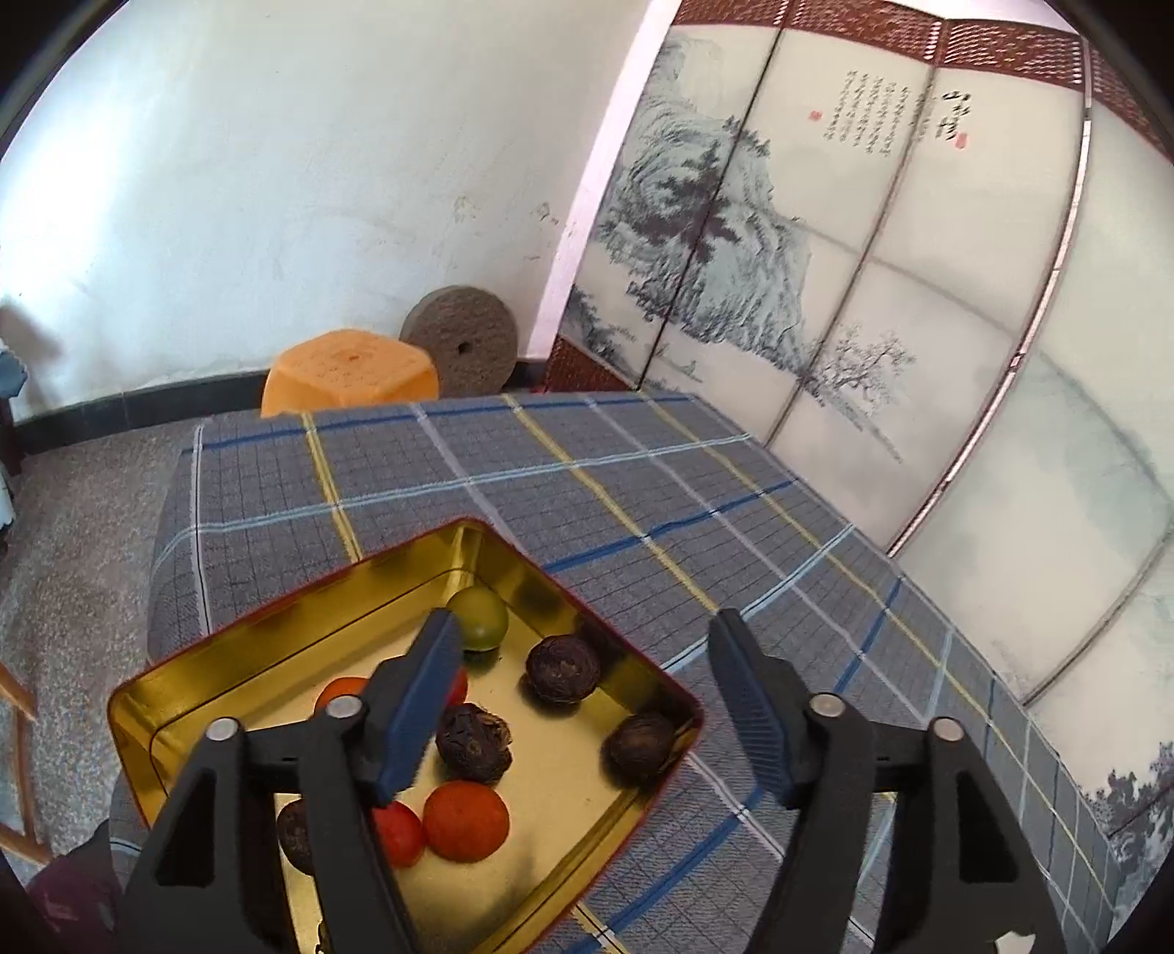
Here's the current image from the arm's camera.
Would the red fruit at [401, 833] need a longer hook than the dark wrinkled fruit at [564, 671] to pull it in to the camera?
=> no
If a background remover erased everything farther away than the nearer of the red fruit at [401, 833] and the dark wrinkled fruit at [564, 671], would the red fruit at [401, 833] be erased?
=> no
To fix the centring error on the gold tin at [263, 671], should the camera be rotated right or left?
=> left
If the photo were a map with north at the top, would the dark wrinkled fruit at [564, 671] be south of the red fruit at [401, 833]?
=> no
